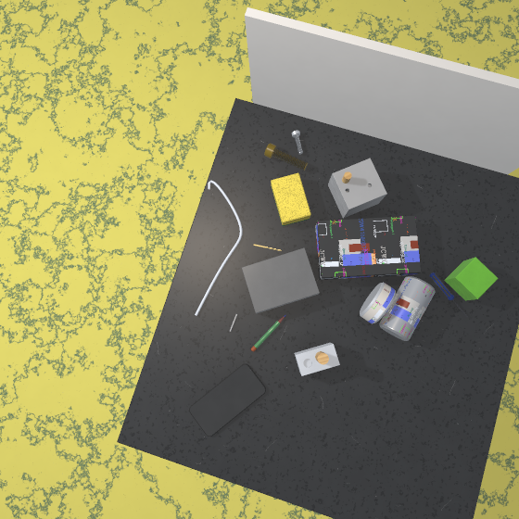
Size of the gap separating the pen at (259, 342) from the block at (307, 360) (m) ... 0.064
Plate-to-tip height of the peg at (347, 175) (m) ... 0.028
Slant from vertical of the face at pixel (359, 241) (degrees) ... 90
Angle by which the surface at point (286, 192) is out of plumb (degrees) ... 90
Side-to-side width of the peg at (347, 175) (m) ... 0.016
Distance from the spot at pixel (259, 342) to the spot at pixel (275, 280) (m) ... 0.140
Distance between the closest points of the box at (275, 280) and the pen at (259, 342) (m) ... 0.021
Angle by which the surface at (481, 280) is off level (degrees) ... 0
